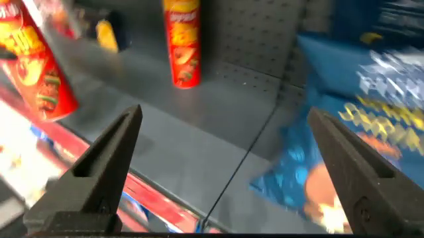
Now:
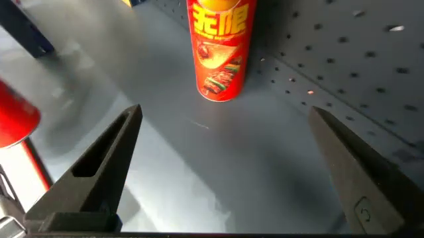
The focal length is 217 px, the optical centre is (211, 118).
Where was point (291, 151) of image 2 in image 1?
[236, 102]
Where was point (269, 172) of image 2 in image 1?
[226, 114]
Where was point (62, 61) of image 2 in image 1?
[75, 86]
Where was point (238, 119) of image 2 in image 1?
[203, 95]
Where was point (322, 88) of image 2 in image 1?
[242, 64]
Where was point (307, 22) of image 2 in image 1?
[225, 32]
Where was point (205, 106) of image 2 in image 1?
[181, 92]
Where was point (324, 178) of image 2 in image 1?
[256, 110]
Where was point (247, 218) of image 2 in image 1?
[219, 136]
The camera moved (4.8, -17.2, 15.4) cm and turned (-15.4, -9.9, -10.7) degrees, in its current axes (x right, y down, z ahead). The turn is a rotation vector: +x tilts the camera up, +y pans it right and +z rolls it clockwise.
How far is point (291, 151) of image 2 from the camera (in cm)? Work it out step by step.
Match in image 1: (236, 102)
Lens distortion: small
Without the rotation = (236, 102) rotated by (15.4, 9.9, 10.7) degrees = (286, 48)
Disparity in y = 48 - 151 = -103 px
Pixels from centre = 48 - 118 = -70 px
Depth = (focal length * move down - pixels from centre * move ahead) / disparity = (217 * (-17.2) - (-70) * 15.4) / (-103) = (-3732.4 - (-1078)) / (-103) = -2654.4 / (-103) = 25.8 cm
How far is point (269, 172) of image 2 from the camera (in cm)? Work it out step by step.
Match in image 1: (226, 114)
Lens distortion: small
Without the rotation = (226, 114) rotated by (15.4, 9.9, 10.7) degrees = (272, 60)
Disparity in y = 60 - 172 = -112 px
Pixels from centre = 60 - 118 = -58 px
Depth = (focal length * move down - pixels from centre * move ahead) / disparity = (217 * (-17.2) - (-58) * 15.4) / (-112) = (-3732.4 - (-893.2)) / (-112) = -2839.2 / (-112) = 25.3 cm
